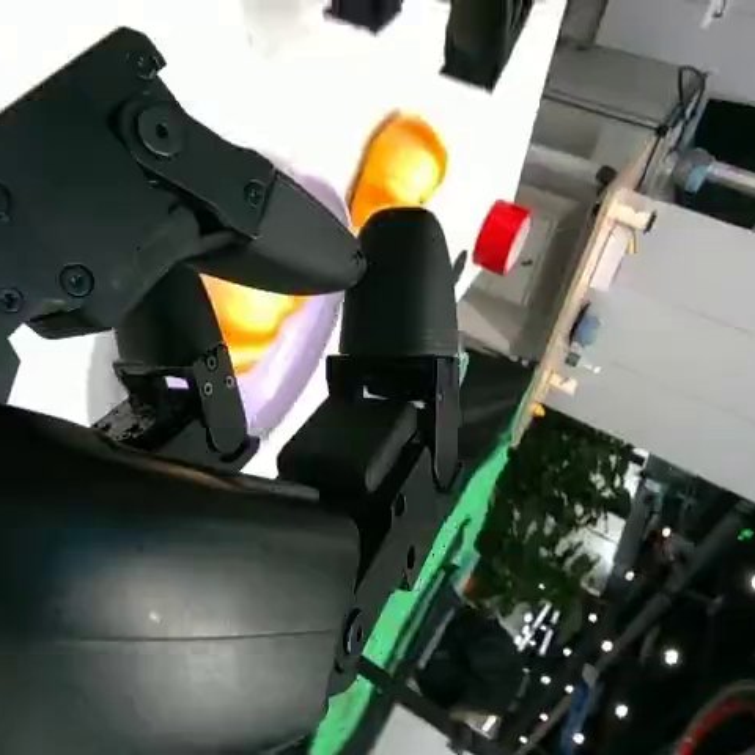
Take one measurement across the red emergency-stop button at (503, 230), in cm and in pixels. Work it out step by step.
Actual size: about 9.4 cm
Endpoints: (485, 270), (516, 204)
Size in pixels = sqrt((516 - 485)^2 + (270 - 204)^2) = 73 px
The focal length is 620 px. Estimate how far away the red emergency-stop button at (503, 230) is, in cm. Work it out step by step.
Distance from the camera = focal length * actual size / size in pixels = 620 * 9.4 / 73 = 79.8 cm
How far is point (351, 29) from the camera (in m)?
0.35
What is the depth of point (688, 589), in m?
5.22
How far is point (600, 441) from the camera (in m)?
4.37
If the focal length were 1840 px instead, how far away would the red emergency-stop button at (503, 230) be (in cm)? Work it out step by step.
Distance from the camera = focal length * actual size / size in pixels = 1840 * 9.4 / 73 = 236.9 cm
